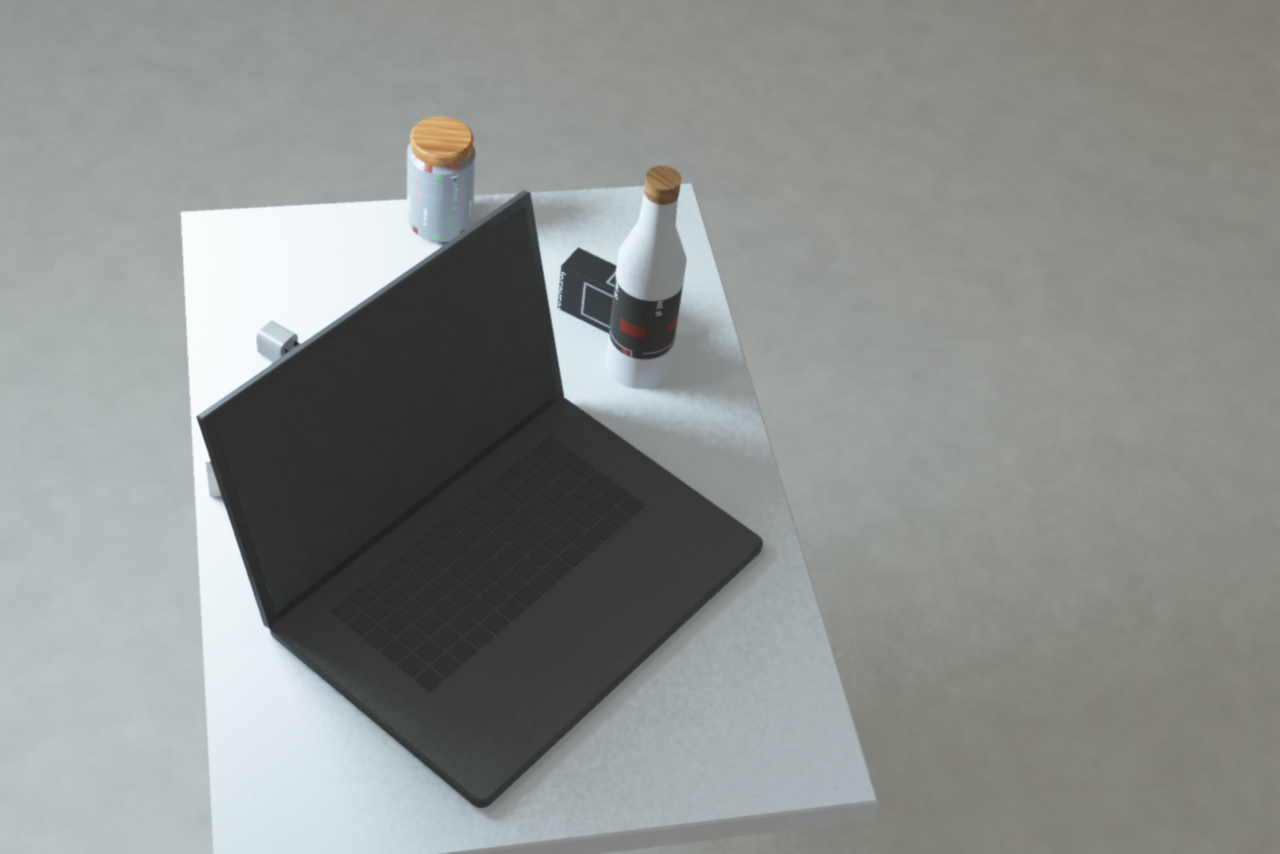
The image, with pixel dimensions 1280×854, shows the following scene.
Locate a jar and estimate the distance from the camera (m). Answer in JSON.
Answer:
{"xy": [440, 179], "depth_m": 1.790}

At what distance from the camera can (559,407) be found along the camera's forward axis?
1717 mm

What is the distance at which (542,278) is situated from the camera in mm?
1644

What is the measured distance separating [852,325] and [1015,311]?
0.284 meters

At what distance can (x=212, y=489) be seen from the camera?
1.624 m

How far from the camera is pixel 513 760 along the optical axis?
147.6 cm

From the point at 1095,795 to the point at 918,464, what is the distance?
23.52 inches

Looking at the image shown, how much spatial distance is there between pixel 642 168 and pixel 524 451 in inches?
68.02

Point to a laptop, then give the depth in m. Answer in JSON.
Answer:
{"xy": [459, 515], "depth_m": 1.626}

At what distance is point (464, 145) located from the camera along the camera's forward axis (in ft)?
5.855

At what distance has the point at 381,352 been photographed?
152.1 centimetres

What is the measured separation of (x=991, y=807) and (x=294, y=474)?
1383 mm

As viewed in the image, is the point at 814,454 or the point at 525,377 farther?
the point at 814,454

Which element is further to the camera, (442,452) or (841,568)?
(841,568)

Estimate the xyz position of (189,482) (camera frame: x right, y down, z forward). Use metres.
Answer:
(-0.656, 0.081, 2.796)

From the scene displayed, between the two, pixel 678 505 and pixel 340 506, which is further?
pixel 678 505

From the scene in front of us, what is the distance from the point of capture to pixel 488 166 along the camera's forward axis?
130.12 inches

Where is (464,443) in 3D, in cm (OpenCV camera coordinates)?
(-15.0, 1.4, 164.1)

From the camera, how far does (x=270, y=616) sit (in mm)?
1531
